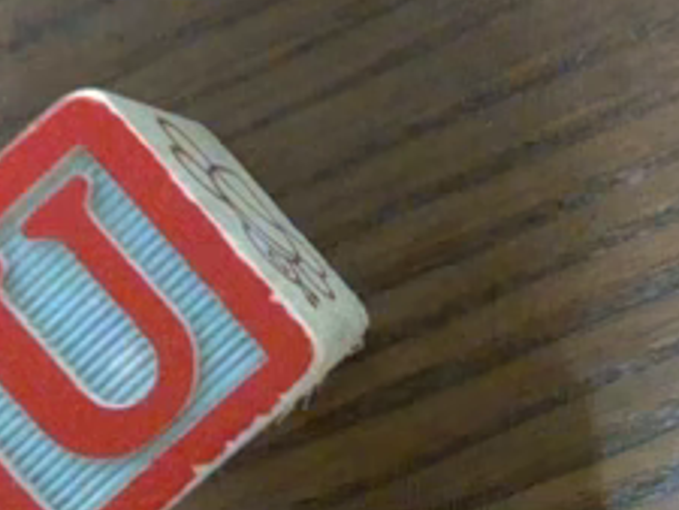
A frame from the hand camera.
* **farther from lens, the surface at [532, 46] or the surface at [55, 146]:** the surface at [532, 46]
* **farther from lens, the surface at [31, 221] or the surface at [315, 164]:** the surface at [315, 164]
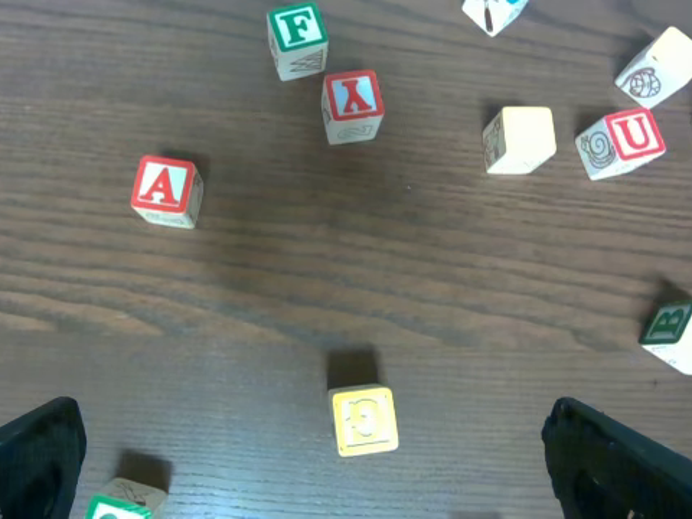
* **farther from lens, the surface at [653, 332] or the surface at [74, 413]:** the surface at [653, 332]
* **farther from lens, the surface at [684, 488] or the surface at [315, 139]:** the surface at [315, 139]
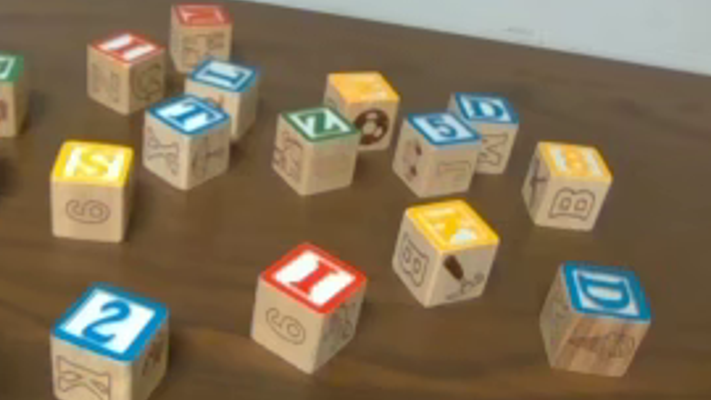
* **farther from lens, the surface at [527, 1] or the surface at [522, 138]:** the surface at [527, 1]
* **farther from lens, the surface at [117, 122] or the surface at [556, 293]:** the surface at [117, 122]
